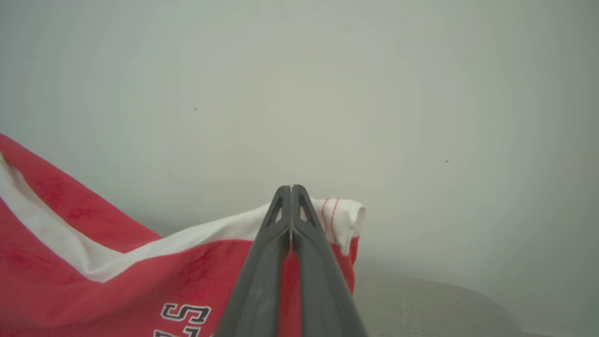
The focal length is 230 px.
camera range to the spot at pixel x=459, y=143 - 445 mm
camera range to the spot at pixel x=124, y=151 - 608 mm
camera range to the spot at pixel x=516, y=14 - 342 mm
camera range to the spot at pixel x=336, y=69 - 434 mm
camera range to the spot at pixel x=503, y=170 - 448 mm
